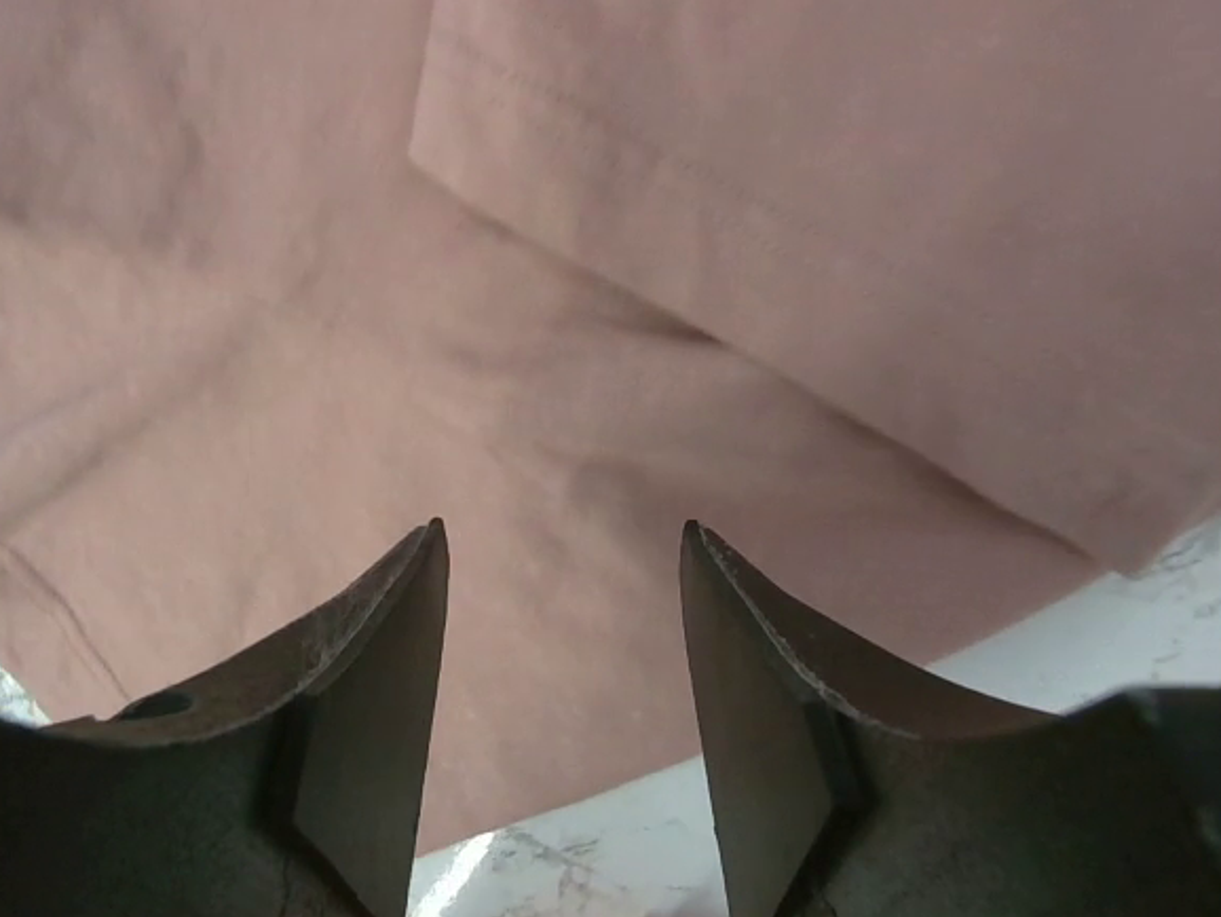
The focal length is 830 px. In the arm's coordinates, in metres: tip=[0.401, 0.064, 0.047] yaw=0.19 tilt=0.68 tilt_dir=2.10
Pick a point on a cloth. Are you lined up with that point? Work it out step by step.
Cloth: pixel (822, 244)
Where the gripper would land if lowered straight down: (604, 497)
Gap right in the image ~ 0.043 m
Gap up in the image ~ 0.054 m
Image right, in the arm's axes = (cos(yaw), sin(yaw)) = (cos(0.19), sin(0.19)) = (0.982, 0.189)
Image up, in the arm's axes = (-sin(yaw), cos(yaw)) = (-0.189, 0.982)
Move = gap right * image right + gap up * image up = 0.043 * (0.982, 0.189) + 0.054 * (-0.189, 0.982) = (0.032, 0.061) m
New position = tip + move = (0.401, 0.064) + (0.032, 0.061) = (0.433, 0.125) m
Distance to move = sqrt(0.032**2 + 0.061**2) = 0.069 m
Lined up (within 0.02 m)? 0.069 >= 0.02, so no
